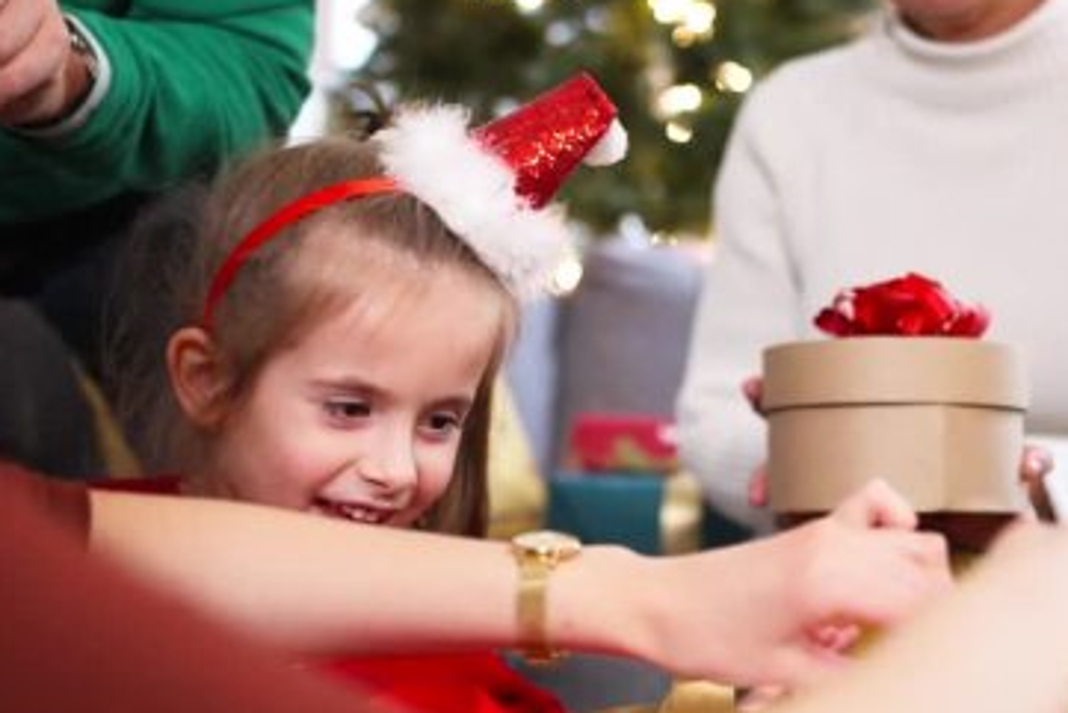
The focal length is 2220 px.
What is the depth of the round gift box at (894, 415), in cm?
156.0
